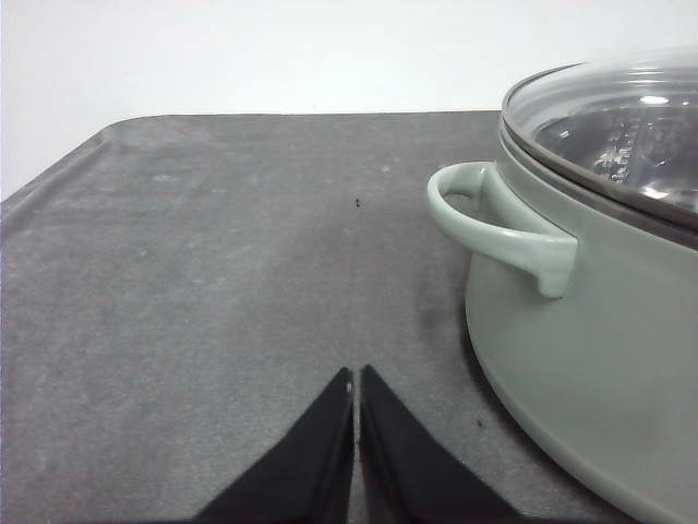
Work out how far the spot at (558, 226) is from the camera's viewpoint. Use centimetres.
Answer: Depth: 17.4 centimetres.
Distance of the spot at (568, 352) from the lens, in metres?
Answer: The spot at (568, 352) sits about 0.187 metres away.
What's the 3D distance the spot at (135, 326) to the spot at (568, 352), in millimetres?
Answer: The distance is about 269 millimetres.
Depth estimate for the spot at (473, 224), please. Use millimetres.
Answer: Somewhere near 178 millimetres.
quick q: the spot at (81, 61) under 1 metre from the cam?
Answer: yes
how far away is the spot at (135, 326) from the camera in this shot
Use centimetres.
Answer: Close to 32.9 centimetres.
